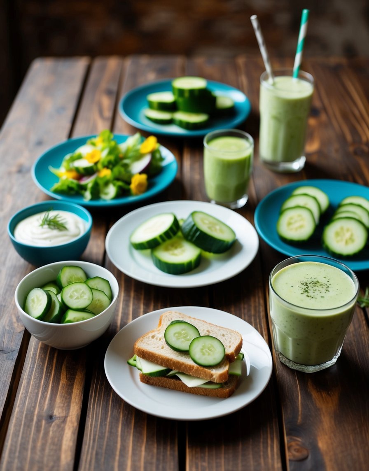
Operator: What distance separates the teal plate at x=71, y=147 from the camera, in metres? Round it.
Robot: About 1.31 m.
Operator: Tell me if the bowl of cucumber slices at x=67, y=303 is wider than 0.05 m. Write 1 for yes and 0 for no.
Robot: 1
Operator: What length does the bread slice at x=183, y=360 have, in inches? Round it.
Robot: Roughly 4 in at its longest.
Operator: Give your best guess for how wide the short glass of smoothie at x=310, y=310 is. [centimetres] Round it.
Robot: It measures about 9 cm.
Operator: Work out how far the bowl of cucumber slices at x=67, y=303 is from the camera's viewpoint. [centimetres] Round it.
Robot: That's 88 cm.
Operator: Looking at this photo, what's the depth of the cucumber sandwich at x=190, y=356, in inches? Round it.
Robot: Its depth is about 33 in.
